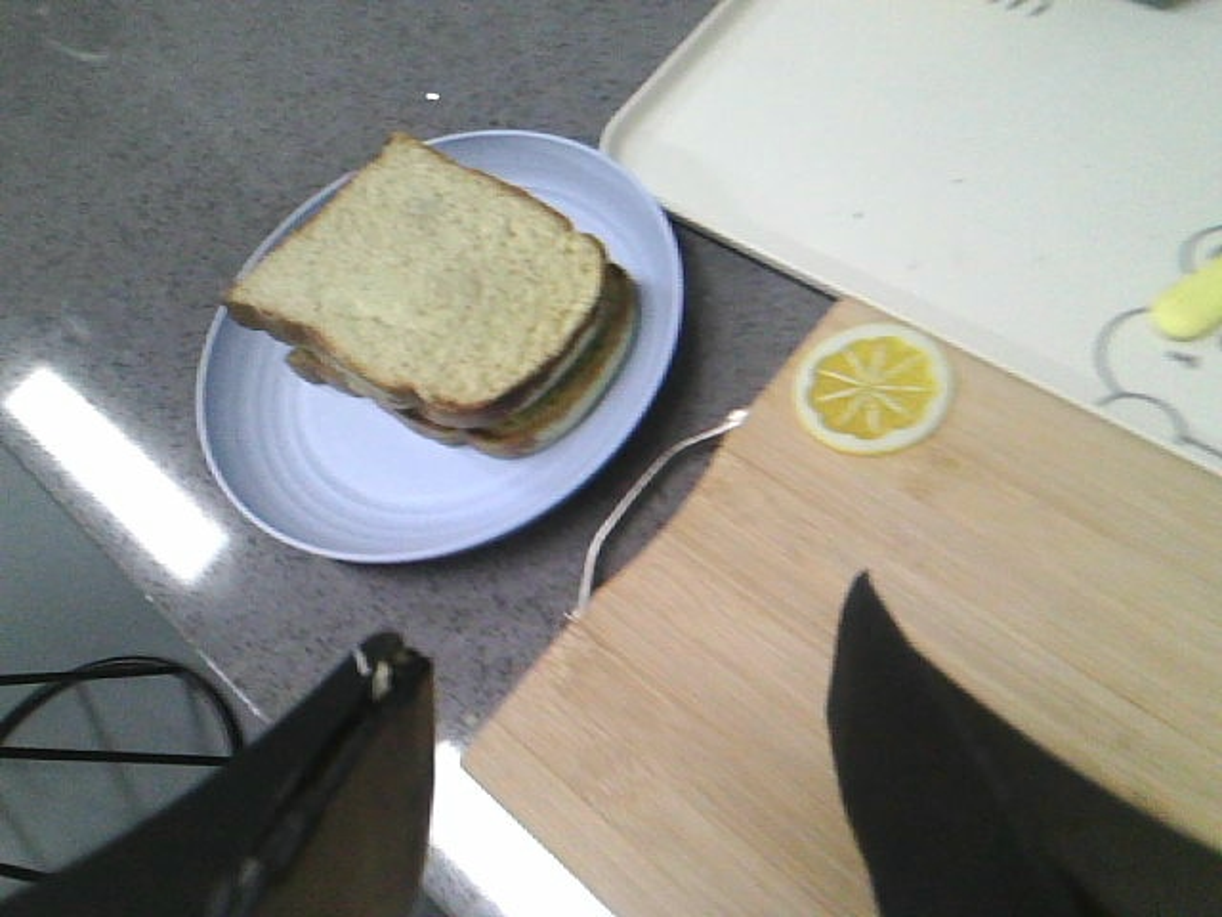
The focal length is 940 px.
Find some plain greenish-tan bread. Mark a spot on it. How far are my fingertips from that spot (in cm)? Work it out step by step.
Where the fingertips would meet: at (629, 694), depth ≈ 11.7 cm
Plain greenish-tan bread: at (440, 287), depth ≈ 38.5 cm
Forward = object depth − fingertip depth = 38.5 − 11.7 = 26.8 cm
Right of the fingertips ≈ -7.1 cm
Down from the fingertips ≈ -9.3 cm
Total distance = √(forward² + right² + down²) = √(26.8² + (-7.1)² + (-9.3)²) = 29.2 cm
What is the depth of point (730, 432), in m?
0.370
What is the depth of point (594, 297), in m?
0.375
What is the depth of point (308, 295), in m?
0.391
